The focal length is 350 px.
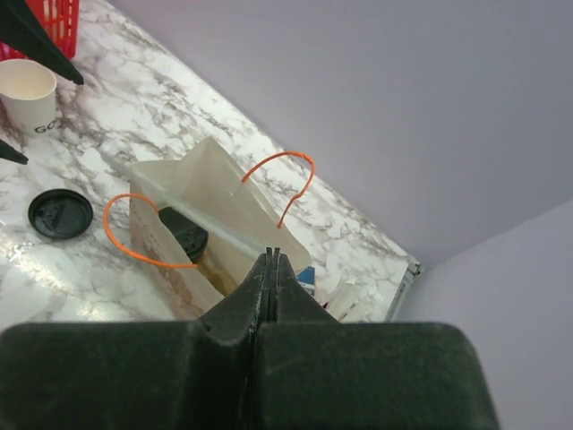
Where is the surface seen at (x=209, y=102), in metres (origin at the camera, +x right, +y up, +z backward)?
(-0.192, 0.277, -0.851)

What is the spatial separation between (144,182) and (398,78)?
47.0 cm

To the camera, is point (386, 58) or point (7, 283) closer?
point (7, 283)

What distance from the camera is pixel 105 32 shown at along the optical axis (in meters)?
0.82

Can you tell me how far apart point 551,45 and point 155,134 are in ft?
2.31

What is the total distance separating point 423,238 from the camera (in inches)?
32.64

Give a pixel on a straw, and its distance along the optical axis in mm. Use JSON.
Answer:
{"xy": [189, 209], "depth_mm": 516}

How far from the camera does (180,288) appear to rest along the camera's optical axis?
481 millimetres

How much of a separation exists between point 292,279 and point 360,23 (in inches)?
24.16

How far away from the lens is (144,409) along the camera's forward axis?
0.096ft

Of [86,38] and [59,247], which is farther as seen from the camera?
[86,38]

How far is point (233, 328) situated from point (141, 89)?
84.2 centimetres

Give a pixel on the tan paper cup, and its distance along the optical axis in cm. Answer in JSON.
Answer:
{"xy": [29, 90], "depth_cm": 60.2}

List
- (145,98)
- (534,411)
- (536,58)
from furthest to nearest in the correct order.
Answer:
(145,98), (536,58), (534,411)

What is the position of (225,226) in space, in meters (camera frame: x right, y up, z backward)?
(-0.095, -0.014, -0.526)

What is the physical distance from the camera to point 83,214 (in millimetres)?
605

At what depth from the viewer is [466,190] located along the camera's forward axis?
0.69 m

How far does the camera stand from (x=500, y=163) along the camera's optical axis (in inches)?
24.52

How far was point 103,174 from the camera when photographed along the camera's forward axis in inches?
25.97
